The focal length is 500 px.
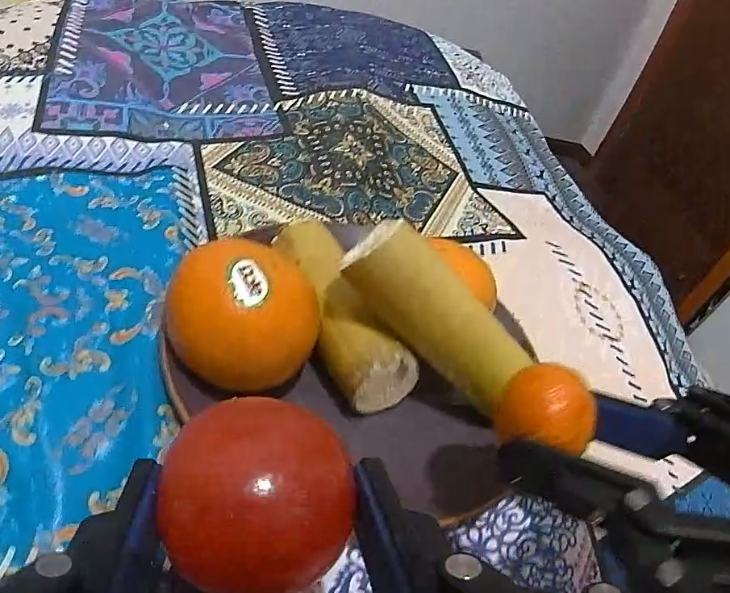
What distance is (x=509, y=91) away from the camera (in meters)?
0.559

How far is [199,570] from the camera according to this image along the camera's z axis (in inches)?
3.44

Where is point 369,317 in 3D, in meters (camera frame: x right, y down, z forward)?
(0.002, 0.009, 0.217)

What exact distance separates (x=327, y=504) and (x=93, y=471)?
0.386 feet

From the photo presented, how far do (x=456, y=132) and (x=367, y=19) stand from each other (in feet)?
0.625

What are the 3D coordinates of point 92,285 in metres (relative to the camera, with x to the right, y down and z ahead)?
(-0.132, -0.008, 0.217)

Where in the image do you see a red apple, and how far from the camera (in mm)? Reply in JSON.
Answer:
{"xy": [255, 499], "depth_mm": 89}

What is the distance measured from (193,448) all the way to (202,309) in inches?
3.44

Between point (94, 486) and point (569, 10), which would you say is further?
point (569, 10)

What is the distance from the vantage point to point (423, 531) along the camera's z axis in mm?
88

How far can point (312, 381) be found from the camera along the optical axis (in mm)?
227

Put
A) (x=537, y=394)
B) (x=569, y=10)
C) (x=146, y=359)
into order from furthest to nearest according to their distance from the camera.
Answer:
(x=569, y=10) → (x=146, y=359) → (x=537, y=394)

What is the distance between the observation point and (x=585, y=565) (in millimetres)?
213

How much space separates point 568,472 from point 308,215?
239 mm

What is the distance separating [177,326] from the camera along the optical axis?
180mm

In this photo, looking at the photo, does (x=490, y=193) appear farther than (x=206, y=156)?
Yes

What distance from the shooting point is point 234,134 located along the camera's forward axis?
0.368 meters

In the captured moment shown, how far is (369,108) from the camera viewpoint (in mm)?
416
